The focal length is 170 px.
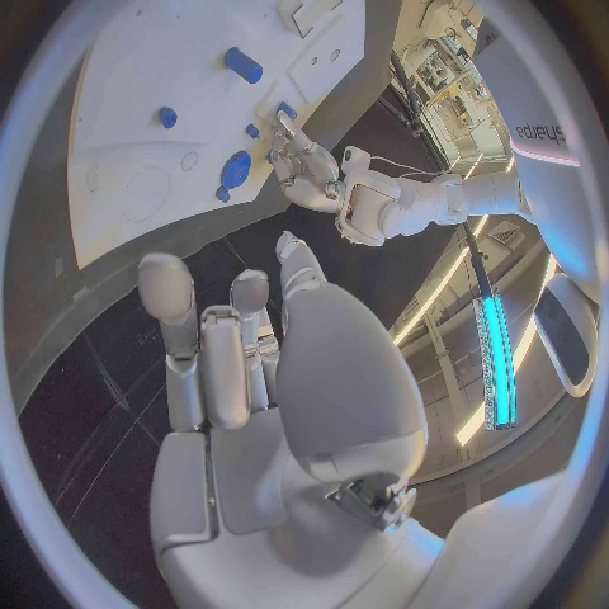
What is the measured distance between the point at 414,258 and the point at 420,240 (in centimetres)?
12.7

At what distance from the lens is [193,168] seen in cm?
17.2

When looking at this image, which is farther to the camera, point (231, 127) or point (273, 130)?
point (273, 130)

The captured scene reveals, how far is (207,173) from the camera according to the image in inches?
7.95

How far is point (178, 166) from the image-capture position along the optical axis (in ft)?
0.484

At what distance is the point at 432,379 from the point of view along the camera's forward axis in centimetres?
210.4

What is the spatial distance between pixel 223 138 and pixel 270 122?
0.086m

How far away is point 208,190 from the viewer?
23.5 centimetres

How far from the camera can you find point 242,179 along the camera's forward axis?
0.862ft

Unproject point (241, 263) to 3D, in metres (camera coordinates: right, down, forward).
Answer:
(-0.292, -0.169, 0.834)

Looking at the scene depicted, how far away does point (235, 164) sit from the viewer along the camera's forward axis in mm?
225

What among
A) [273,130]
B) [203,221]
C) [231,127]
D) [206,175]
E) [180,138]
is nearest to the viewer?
[180,138]

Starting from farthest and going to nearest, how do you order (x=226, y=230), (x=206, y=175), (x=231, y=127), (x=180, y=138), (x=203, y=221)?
(x=226, y=230), (x=203, y=221), (x=206, y=175), (x=231, y=127), (x=180, y=138)

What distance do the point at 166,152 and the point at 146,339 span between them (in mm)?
666

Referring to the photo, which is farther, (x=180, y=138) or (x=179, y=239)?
(x=179, y=239)

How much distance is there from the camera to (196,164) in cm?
17.0

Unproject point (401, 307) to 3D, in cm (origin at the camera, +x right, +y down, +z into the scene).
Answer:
(80.2, 2.0, 119.4)

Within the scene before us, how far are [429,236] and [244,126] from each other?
1.452m

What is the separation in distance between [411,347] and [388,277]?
7.194 ft

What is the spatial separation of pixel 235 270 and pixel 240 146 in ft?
2.067

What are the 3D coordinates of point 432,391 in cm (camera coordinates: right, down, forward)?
(209.4, 109.7, 207.0)

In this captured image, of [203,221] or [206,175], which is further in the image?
[203,221]

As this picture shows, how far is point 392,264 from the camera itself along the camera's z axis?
3.596 feet
